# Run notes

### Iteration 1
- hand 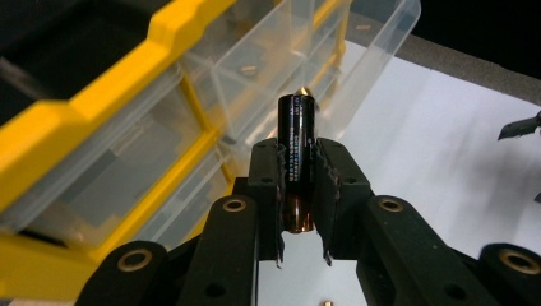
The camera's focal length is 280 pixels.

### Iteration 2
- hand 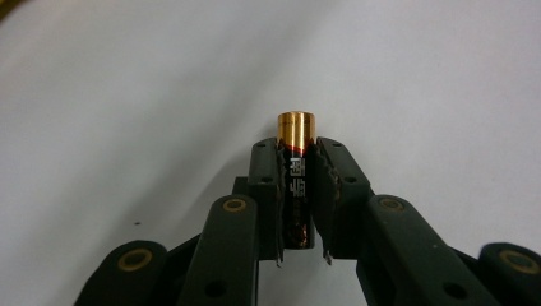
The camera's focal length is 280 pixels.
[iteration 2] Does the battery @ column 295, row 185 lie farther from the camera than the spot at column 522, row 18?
no

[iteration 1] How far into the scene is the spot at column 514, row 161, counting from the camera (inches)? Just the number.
16.9

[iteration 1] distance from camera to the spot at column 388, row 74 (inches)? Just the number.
20.8

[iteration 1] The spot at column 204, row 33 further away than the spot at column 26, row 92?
yes

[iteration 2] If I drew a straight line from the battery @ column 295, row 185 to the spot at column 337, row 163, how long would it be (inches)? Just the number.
0.6

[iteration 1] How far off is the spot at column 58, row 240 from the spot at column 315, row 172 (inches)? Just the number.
6.4

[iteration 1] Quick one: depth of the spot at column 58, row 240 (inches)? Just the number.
6.3

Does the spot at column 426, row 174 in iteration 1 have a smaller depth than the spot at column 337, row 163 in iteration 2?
no

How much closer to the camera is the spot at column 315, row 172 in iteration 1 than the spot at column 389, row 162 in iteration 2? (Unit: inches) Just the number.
1.2

